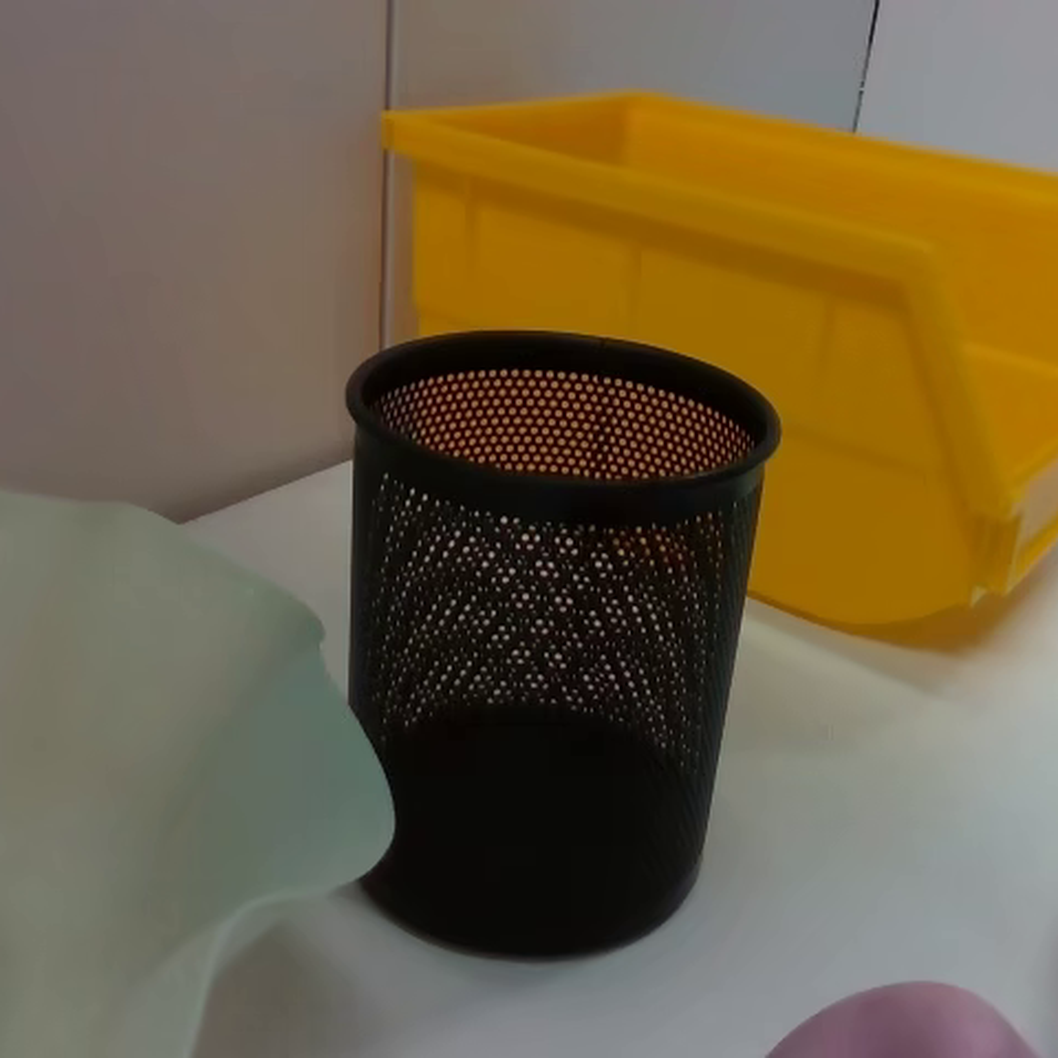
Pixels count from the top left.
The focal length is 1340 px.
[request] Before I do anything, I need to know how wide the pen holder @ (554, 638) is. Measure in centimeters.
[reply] Approximately 7.6 cm.
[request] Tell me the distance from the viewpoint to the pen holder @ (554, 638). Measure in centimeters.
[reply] Depth: 23.9 cm.
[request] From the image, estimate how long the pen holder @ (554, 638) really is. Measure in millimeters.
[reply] Roughly 130 mm.
